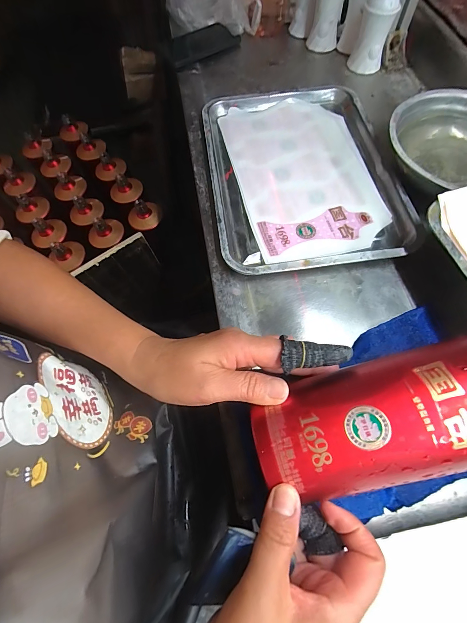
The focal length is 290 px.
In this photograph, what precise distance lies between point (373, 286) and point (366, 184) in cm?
16.2

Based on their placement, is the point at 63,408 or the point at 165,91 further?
the point at 165,91

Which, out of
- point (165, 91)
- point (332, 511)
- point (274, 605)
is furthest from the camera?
point (165, 91)

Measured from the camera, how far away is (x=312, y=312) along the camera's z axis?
341 mm

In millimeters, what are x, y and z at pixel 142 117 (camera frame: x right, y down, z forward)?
(-461, -984, 1452)

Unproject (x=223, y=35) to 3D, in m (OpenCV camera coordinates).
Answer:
(-0.021, -0.565, 0.586)

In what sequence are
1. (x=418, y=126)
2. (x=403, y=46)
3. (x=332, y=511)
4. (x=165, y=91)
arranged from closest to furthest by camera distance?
(x=332, y=511) < (x=418, y=126) < (x=403, y=46) < (x=165, y=91)

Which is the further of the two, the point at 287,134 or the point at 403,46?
the point at 403,46

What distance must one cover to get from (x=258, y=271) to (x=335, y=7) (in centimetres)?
54.5

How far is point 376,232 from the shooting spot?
0.379 metres

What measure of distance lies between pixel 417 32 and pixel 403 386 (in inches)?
29.18

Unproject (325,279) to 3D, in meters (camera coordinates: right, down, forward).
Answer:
(0.115, -0.040, 0.358)

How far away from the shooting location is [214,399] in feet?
0.657

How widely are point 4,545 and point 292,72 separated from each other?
74.3 centimetres

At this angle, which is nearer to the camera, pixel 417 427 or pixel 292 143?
pixel 417 427

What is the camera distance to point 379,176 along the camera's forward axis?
0.420 meters

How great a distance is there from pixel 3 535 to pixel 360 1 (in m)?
0.822

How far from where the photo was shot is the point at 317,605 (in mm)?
160

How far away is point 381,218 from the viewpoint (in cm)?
38.7

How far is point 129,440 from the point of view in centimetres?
24.8

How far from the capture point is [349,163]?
42.2cm

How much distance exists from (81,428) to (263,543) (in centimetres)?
15.4

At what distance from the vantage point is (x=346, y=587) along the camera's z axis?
167 mm
